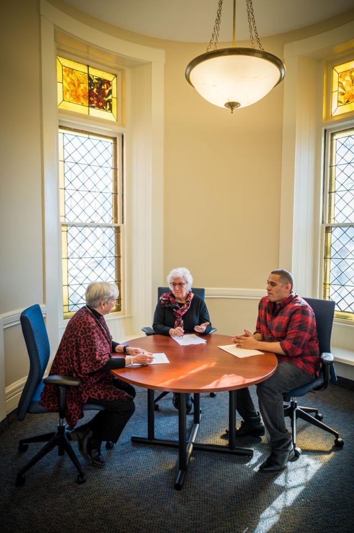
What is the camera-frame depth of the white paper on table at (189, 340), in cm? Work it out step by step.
Opposite edges: (174, 341), (203, 338)
Physical span across the line of sight ≈ 22.3 cm
Apparent span = √((203 - 174)² + (341 - 338)²) = 29 px
Focal length ≈ 380 px
Distance = focal length × physical span / apparent span = 380 × 22.3 / 29 = 292.2 cm
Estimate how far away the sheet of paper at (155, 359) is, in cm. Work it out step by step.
Opposite edges: (131, 363), (169, 360)
Physical span across the line of sight ≈ 24.6 cm
Apparent span = √((169 - 131)² + (363 - 360)²) = 38 px
Distance = focal length × physical span / apparent span = 380 × 24.6 / 38 = 246.0 cm
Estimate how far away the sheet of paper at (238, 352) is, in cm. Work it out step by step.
Opposite edges: (218, 346), (263, 353)
Physical span across the line of sight ≈ 31.3 cm
Apparent span = √((263 - 218)² + (353 - 346)²) = 46 px
Distance = focal length × physical span / apparent span = 380 × 31.3 / 46 = 258.6 cm
